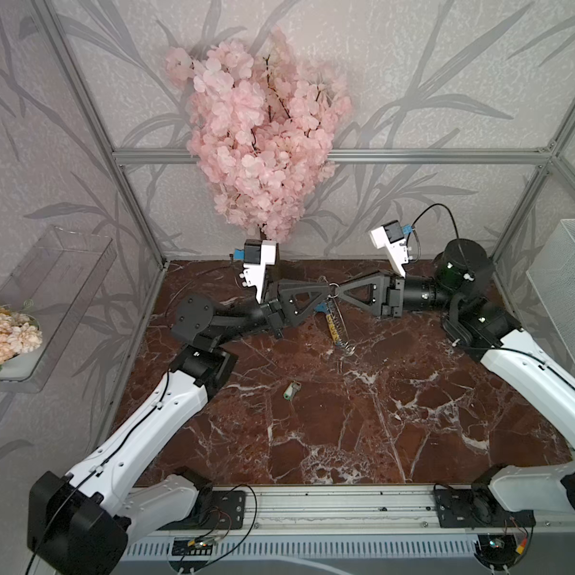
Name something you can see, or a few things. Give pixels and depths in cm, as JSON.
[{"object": "key with green tag", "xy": [293, 387], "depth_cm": 92.8}, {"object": "pink cherry blossom tree", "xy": [262, 146], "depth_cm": 76.3}]
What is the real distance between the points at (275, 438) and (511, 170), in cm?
98.0
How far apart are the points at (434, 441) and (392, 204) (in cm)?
68.9
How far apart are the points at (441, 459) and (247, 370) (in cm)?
53.0
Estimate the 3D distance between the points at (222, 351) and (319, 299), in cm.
17.0
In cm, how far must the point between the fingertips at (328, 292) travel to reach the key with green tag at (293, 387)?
45.8
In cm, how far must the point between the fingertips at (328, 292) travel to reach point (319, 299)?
1.8
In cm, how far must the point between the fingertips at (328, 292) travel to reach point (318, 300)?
2.0
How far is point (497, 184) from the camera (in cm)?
105.8
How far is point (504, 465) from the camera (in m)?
0.67
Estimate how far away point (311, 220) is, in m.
1.15
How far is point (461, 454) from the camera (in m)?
0.83
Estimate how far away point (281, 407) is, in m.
0.90
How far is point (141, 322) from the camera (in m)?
1.12
